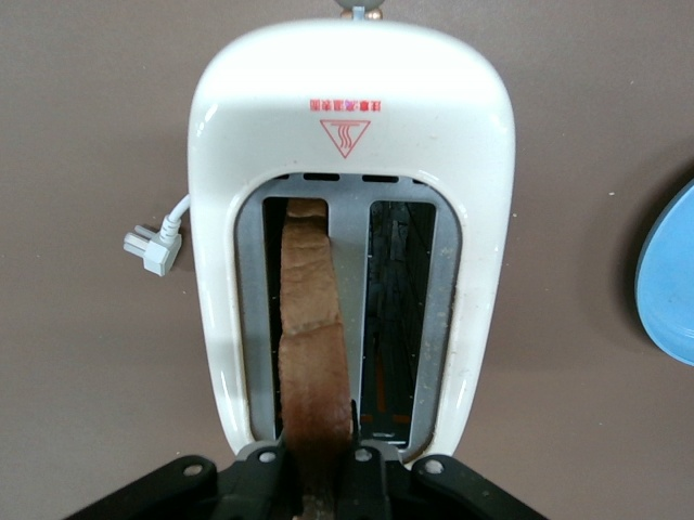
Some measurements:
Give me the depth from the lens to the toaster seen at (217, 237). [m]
0.164m, roughly.
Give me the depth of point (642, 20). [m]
0.270m, roughly.
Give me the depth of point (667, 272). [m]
0.333m, roughly.
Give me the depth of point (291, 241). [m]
0.162m, roughly.
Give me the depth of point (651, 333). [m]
0.334m, roughly.
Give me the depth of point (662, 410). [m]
0.398m, roughly.
